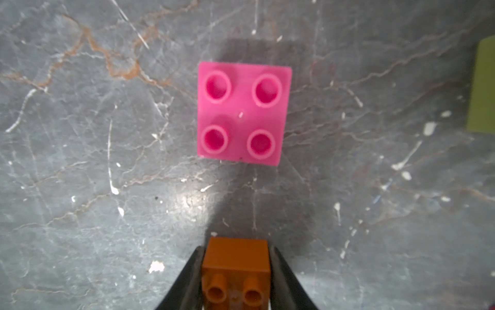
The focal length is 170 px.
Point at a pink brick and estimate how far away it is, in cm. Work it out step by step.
Pixel: (243, 93)
Edges: (197, 107), (286, 117)
Apparent size = √((286 − 197)² + (117 − 107)²) = 90 px
True size ≈ 3.2 cm
Depth = focal length × true size / apparent size = 170 × 3.2 / 90 = 6.0 cm
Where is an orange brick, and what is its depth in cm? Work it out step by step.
Pixel: (236, 261)
Edges: (201, 273), (270, 273)
Apparent size = 270 − 201 = 69 px
True size ≈ 3.0 cm
Depth = focal length × true size / apparent size = 170 × 3.0 / 69 = 7.4 cm
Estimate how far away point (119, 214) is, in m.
0.101
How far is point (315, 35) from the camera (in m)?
0.070
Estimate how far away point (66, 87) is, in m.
0.086
